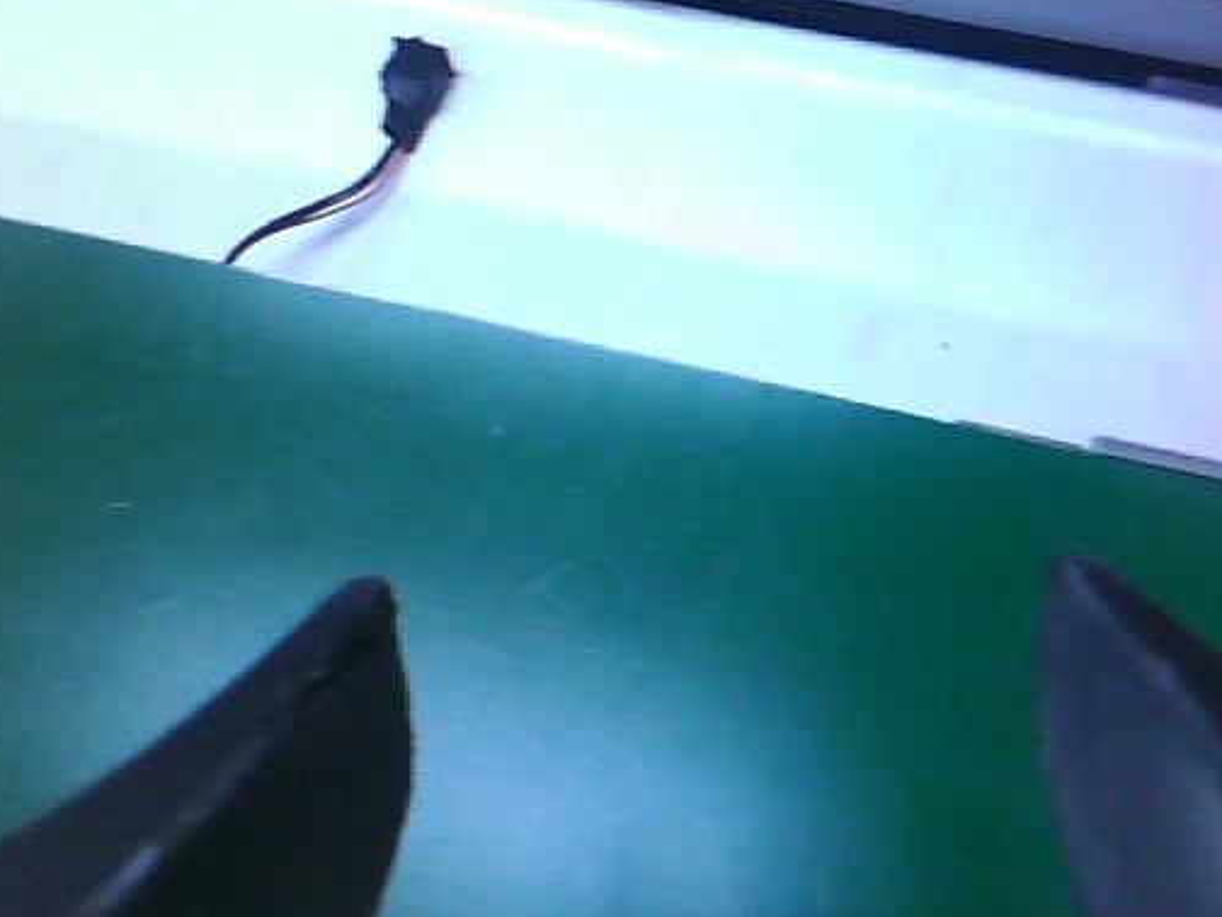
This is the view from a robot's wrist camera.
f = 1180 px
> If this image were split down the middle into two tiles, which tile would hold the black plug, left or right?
left
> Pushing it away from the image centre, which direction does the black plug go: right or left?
left
